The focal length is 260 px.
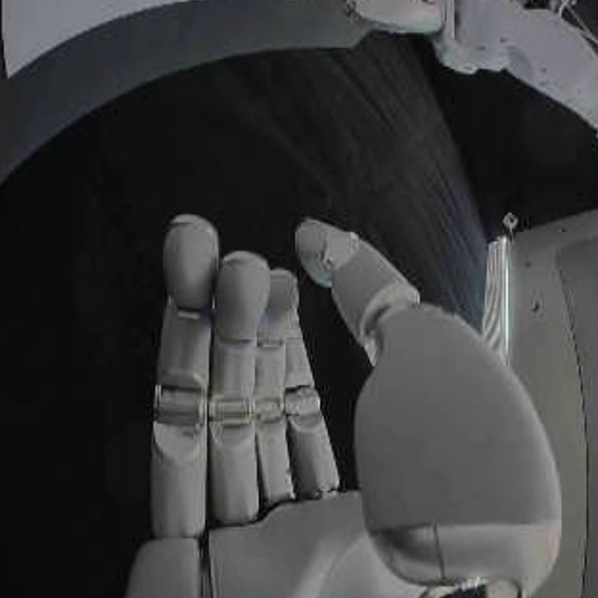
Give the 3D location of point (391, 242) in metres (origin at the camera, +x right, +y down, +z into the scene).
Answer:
(0.414, -0.213, 1.110)

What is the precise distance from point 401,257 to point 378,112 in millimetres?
648

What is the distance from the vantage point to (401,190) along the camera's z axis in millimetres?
1253

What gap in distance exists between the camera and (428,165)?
1585mm

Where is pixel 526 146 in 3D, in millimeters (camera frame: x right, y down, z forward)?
(2452, -1515, 2020)

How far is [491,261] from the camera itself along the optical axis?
258.5cm

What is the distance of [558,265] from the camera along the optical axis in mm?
1711

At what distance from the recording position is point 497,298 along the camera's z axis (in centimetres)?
213.5

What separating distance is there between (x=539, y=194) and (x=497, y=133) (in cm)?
82.3

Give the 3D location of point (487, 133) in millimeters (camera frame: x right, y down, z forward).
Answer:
(2035, -1607, 2222)

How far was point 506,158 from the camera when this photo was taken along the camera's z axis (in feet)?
7.309

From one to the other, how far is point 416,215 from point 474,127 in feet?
6.523

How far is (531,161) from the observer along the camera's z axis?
205.9cm

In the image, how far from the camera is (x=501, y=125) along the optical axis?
2.087 meters

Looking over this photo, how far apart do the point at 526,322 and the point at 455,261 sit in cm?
86.7

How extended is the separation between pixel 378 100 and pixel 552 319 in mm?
1932

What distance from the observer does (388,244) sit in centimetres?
108.1
